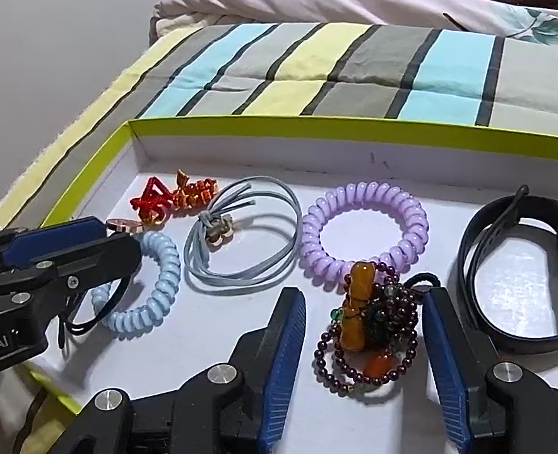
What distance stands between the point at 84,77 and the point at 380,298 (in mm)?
1311

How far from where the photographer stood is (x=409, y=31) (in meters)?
0.27

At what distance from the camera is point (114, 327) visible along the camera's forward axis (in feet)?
0.55

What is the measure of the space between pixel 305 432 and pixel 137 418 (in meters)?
0.07

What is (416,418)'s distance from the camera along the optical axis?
0.368 feet

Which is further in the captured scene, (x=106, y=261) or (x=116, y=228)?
(x=116, y=228)

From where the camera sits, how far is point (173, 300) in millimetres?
171

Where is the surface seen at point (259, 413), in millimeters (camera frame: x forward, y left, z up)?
(75, 6, -39)

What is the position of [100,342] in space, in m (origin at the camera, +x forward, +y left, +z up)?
(0.169, 0.089, -0.056)

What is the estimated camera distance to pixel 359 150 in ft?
0.57

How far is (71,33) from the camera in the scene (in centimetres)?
100.6

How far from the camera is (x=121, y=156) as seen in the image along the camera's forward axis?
23.2 cm

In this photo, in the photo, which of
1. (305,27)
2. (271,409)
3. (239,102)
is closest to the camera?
(271,409)

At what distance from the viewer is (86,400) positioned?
152mm

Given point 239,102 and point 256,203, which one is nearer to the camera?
point 256,203

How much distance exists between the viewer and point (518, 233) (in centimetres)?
13.8

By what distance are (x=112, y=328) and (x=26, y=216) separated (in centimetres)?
16.9

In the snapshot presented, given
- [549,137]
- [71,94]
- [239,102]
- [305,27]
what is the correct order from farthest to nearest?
[71,94] > [305,27] > [239,102] > [549,137]

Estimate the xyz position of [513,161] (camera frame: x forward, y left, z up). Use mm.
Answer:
(139, -97, 27)

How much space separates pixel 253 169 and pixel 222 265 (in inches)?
2.30

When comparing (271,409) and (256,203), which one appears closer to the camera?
(271,409)

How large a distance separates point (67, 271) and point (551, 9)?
0.50 metres

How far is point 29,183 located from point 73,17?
3.361 feet
